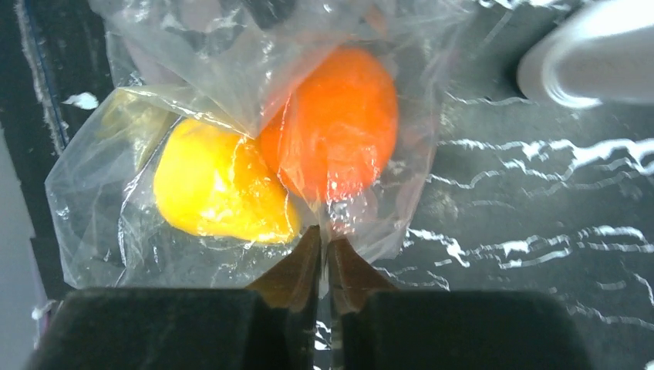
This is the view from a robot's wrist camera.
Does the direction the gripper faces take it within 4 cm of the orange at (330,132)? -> Yes.
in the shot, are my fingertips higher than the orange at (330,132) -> No.
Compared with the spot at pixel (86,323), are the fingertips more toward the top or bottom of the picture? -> The fingertips are nearer the top of the picture than the spot at pixel (86,323).
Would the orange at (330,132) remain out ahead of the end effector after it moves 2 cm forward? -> Yes.
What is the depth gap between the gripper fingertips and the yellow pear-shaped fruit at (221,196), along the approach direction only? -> Approximately 0.031 m.
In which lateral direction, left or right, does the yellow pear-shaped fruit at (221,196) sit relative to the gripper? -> Left, I think.
